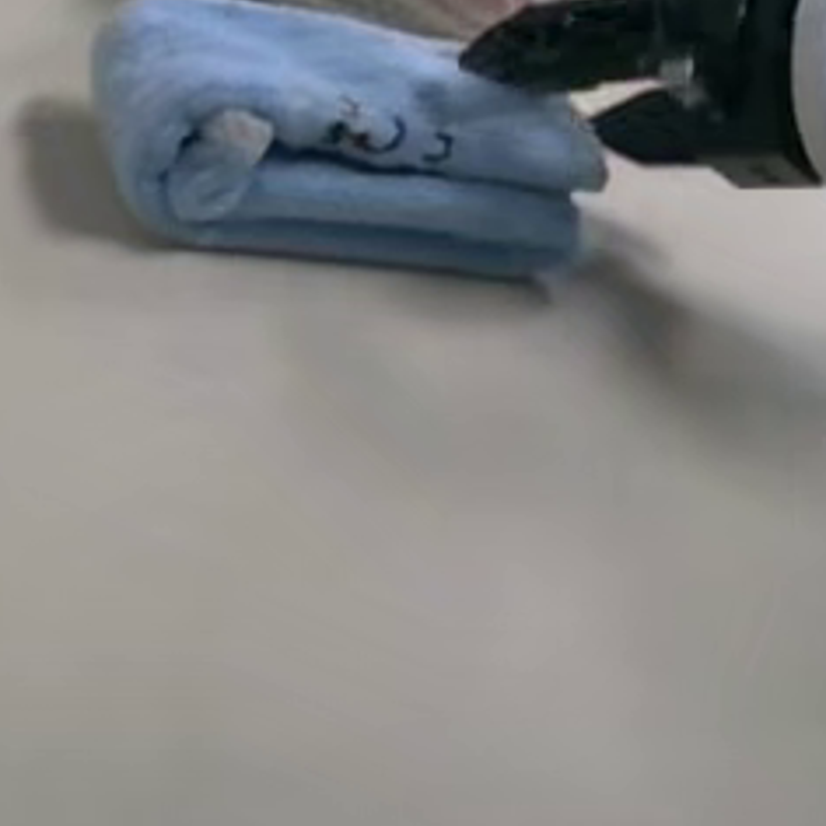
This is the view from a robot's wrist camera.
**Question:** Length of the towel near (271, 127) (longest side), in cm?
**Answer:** 15.3 centimeters

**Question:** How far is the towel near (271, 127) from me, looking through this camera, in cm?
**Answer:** 39.8 centimeters

